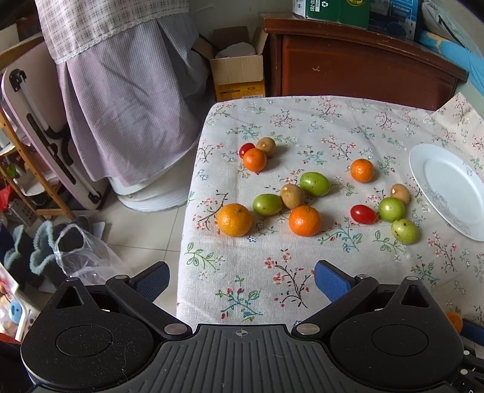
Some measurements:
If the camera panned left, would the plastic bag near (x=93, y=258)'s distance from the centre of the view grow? no
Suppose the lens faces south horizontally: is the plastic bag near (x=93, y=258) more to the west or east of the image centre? east
